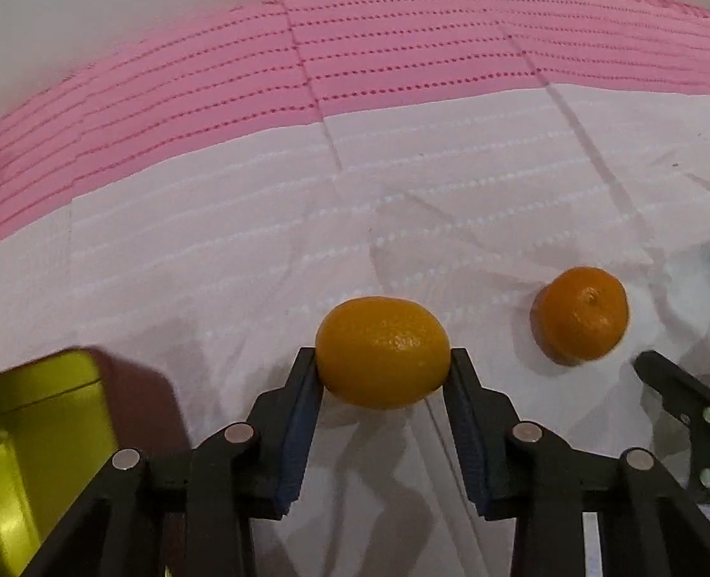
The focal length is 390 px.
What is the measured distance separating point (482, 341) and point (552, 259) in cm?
5.3

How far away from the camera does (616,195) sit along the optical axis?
0.174 metres

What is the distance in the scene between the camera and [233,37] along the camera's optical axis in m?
0.220

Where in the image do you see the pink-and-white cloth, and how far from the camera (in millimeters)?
(450, 184), 179 millimeters

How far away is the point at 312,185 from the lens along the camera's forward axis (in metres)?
0.179

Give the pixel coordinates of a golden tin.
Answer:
(7, 462)

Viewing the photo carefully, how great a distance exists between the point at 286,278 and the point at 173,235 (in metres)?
0.062

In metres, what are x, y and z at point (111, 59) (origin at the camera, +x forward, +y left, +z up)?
(0.222, 0.195, 0.172)

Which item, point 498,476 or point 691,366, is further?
point 691,366

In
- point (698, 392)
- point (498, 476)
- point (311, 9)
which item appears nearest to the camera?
point (498, 476)

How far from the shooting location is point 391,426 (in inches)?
5.66

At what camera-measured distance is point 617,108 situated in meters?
0.198

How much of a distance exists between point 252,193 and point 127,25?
20.5 cm

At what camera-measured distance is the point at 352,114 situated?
194mm

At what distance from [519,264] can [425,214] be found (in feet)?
0.160

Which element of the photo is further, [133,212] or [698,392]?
[133,212]

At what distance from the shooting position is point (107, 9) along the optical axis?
0.632 feet

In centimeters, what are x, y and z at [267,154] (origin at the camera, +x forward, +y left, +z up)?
(18.6, 4.5, 6.7)

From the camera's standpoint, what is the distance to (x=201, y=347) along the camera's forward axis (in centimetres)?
15.5

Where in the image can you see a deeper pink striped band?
(450,38)
